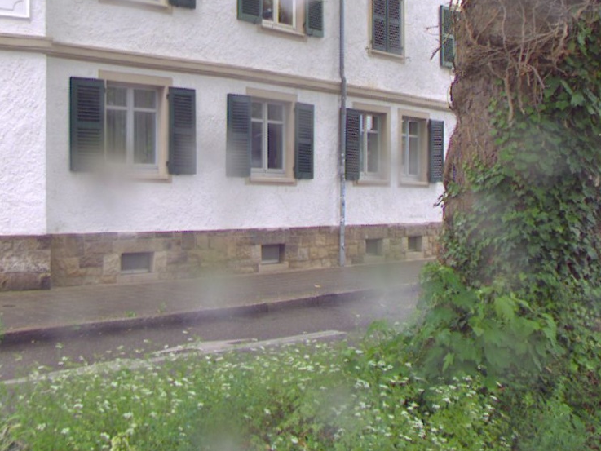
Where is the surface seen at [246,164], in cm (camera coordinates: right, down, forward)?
(-106, -115, 1571)

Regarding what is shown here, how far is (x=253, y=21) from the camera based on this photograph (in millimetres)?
15739

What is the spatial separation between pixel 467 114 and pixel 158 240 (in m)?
9.62

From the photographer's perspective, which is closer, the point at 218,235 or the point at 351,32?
the point at 218,235

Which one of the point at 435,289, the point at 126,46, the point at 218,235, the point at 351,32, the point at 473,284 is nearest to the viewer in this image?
the point at 435,289

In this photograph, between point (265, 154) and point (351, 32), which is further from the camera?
point (351, 32)

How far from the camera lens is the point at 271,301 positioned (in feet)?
39.8

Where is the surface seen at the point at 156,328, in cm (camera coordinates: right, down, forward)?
(-186, 127, 1024)

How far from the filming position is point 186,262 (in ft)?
47.7

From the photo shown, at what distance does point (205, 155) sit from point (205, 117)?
667 millimetres

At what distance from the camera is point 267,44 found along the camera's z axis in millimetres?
16051

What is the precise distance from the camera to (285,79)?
16.4 meters

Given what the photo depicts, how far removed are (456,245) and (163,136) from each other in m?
9.96

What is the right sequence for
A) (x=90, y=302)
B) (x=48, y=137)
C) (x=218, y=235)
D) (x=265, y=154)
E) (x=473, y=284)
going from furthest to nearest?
(x=265, y=154)
(x=218, y=235)
(x=48, y=137)
(x=90, y=302)
(x=473, y=284)

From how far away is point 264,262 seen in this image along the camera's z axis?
53.2 ft

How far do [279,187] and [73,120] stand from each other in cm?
490

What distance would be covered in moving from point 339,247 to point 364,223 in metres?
0.98

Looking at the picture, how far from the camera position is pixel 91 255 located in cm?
1318

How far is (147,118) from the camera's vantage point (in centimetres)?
1473

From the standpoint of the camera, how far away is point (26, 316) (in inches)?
387

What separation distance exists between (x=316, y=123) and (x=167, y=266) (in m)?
4.97

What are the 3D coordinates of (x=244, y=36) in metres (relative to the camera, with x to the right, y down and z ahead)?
(-1.11, -3.54, 15.59)
